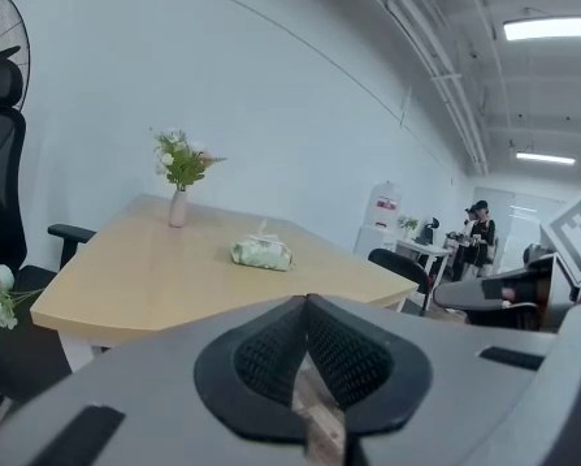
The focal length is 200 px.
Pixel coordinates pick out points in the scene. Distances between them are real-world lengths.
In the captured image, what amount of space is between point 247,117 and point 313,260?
3.232 ft

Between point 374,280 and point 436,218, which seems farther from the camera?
point 436,218

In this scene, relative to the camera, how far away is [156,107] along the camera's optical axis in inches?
32.79

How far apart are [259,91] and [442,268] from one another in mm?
3084

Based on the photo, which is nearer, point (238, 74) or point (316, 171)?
point (238, 74)

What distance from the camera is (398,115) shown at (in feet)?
5.972

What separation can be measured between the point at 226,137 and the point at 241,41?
2.198 ft

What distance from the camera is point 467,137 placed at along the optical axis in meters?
2.339

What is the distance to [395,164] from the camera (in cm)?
199.6

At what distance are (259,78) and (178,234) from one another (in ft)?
3.685

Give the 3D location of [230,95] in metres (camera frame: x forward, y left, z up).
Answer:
(1.006, 0.385, 0.827)

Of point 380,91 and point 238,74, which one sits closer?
point 238,74

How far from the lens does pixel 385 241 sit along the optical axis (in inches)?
69.36

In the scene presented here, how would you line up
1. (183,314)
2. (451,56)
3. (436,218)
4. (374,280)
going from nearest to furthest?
1. (183,314)
2. (374,280)
3. (451,56)
4. (436,218)

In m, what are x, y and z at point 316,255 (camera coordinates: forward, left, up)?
(0.769, -0.101, -0.091)

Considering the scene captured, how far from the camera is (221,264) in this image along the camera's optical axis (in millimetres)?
480

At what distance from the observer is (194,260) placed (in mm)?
455

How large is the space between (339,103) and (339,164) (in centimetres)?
53.6

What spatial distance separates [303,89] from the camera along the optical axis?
1.213 metres

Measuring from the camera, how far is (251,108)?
1095 millimetres

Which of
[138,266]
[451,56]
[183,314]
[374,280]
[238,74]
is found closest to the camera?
[183,314]

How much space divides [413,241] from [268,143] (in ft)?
7.564

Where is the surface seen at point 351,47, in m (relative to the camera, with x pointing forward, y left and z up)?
(1.277, -0.544, 1.703)
